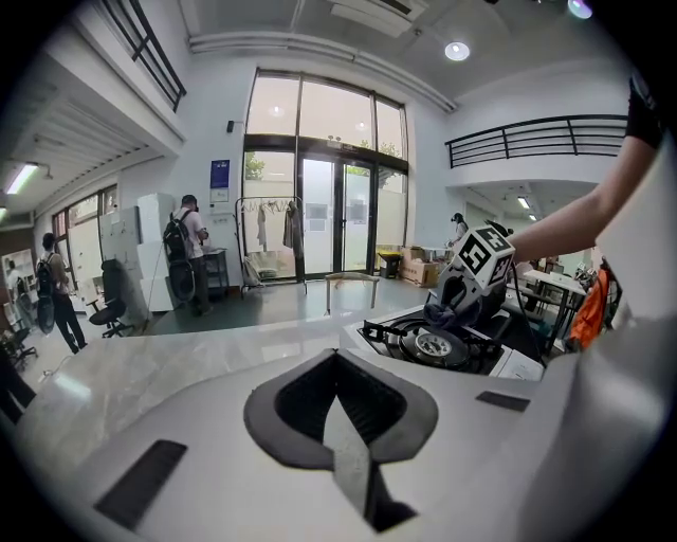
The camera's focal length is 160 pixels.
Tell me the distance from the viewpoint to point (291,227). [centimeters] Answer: 229 centimetres
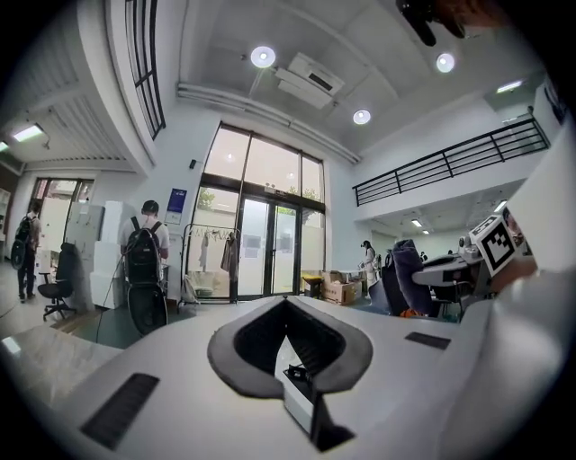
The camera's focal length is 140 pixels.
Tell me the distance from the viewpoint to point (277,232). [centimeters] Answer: 326 centimetres
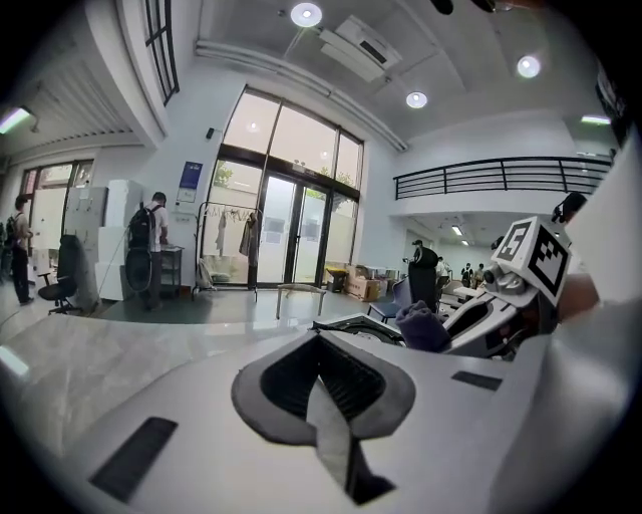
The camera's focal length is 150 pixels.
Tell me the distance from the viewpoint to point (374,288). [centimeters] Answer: 320 centimetres
